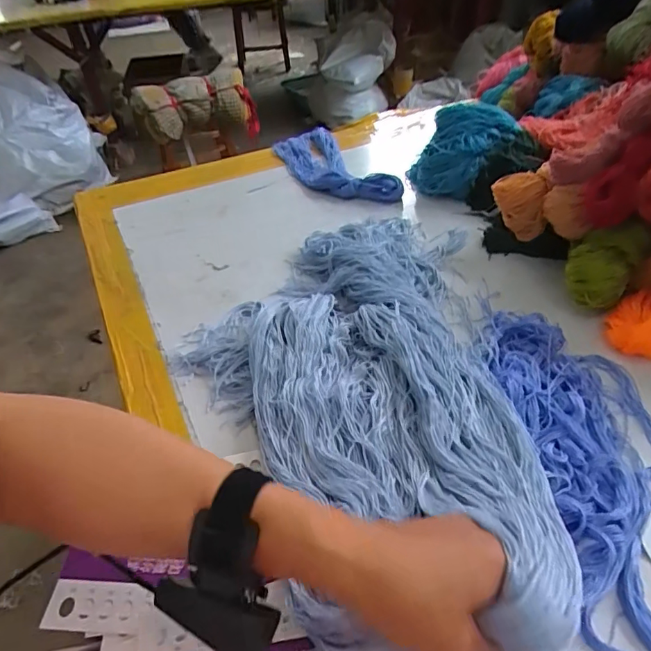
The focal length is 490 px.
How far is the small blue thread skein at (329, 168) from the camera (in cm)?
79.5
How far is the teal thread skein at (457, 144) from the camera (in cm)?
72.0
